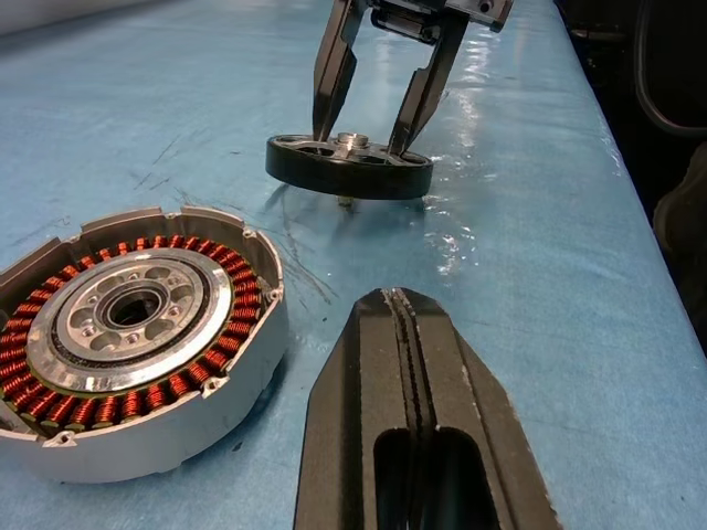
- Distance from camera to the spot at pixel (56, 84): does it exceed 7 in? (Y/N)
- Y
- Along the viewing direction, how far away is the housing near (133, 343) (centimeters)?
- Approximately 13 cm.
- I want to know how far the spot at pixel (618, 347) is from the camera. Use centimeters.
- Somewhere near 16 cm.
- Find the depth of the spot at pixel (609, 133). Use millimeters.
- 304 mm or so.
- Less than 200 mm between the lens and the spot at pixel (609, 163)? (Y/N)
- N
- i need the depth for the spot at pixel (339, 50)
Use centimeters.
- Looks like 20 cm.
